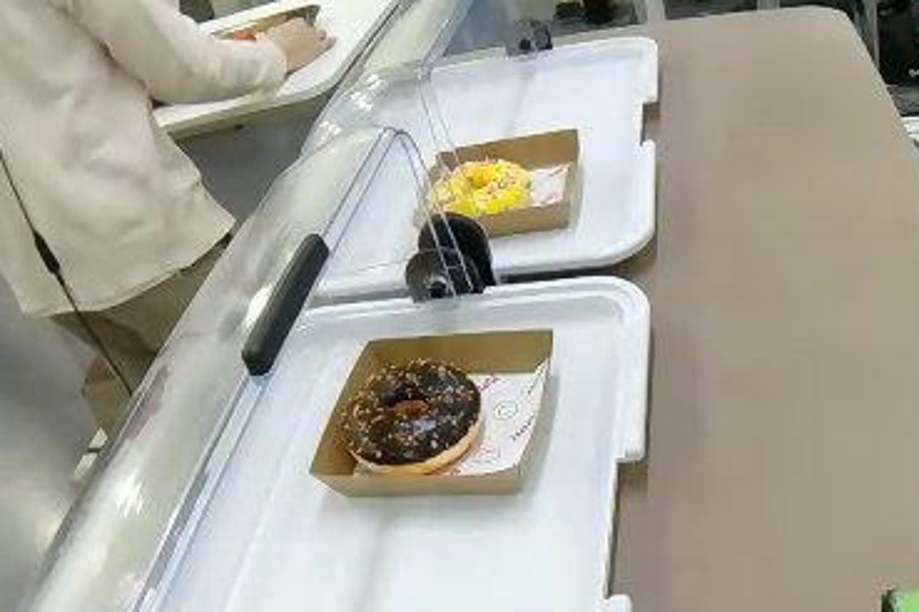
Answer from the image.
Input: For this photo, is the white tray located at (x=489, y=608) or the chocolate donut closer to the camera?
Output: the white tray
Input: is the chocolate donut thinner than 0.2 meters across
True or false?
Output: true
